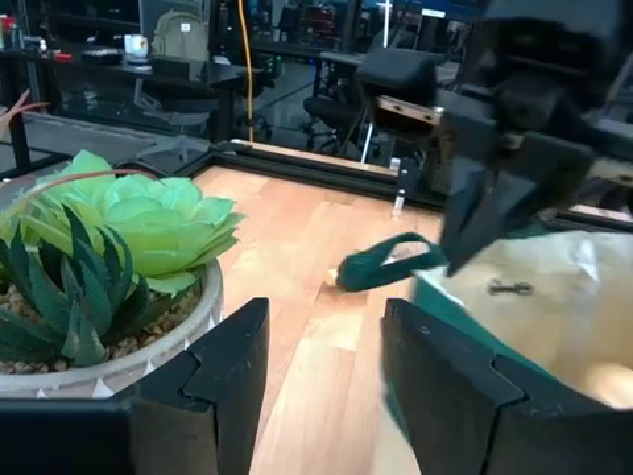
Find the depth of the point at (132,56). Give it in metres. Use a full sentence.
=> In camera coordinates, the point at (132,56) has a depth of 2.24 meters.
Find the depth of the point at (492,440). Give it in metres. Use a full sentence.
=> In camera coordinates, the point at (492,440) has a depth of 0.06 meters.
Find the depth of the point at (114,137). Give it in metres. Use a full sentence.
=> In camera coordinates, the point at (114,137) has a depth of 3.12 meters.
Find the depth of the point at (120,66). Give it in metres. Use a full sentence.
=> In camera coordinates, the point at (120,66) has a depth of 2.04 meters.
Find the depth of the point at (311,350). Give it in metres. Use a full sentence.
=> In camera coordinates, the point at (311,350) has a depth of 0.35 meters.
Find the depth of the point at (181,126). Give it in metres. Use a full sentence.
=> In camera coordinates, the point at (181,126) has a depth of 3.06 meters.
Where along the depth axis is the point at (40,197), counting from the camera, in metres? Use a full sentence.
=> In this image, the depth of the point at (40,197) is roughly 0.15 meters.
